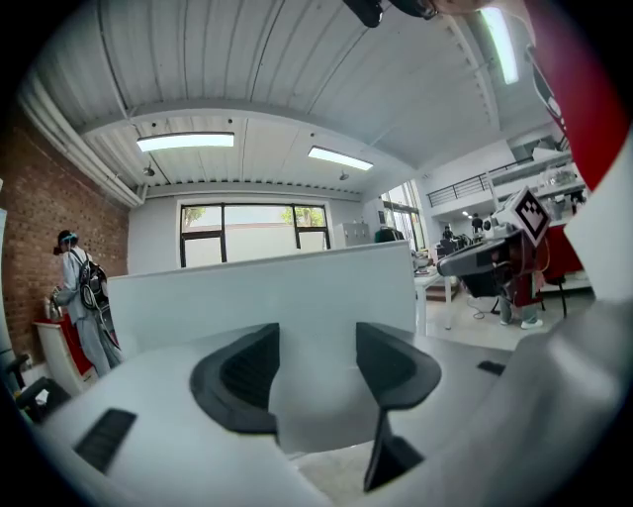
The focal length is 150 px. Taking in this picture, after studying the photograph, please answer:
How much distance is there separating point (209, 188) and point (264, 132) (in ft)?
5.469

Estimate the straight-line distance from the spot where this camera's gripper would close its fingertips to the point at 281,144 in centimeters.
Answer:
263.0

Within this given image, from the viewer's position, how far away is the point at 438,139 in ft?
6.199

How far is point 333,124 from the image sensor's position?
1666 millimetres

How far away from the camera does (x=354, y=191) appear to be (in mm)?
4235

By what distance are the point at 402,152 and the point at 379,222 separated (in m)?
2.649

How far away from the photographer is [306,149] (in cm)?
221.4

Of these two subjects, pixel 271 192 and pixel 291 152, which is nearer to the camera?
pixel 291 152

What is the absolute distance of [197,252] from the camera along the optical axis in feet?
8.329

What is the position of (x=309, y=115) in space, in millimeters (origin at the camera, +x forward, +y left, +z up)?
(1493, 111, 1725)

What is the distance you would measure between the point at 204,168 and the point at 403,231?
22.573ft

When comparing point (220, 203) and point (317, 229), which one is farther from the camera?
point (317, 229)

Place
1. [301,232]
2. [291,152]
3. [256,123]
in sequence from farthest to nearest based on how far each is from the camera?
1. [301,232]
2. [291,152]
3. [256,123]

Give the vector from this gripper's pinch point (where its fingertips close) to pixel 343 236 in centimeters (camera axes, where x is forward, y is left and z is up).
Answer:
(342.3, -61.1, 43.3)

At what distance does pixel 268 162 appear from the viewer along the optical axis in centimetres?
239.6

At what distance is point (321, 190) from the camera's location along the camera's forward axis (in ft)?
12.265

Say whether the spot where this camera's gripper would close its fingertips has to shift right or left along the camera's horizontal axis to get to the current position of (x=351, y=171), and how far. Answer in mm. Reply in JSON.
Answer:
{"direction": "right", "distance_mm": 758}

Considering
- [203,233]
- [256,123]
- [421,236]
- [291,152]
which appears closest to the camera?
[256,123]

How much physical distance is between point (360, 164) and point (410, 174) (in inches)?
65.79

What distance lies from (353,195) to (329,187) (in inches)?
35.40

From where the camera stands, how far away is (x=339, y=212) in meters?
4.074

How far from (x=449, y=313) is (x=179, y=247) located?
4344 mm

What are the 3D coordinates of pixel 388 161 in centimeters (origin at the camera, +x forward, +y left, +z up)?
(277.9, -152.4, 195.7)

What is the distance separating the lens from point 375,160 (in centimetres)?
272.9

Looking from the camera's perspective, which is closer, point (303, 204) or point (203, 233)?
point (203, 233)

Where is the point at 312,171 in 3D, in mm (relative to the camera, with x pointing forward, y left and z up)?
(2948, 125, 1706)
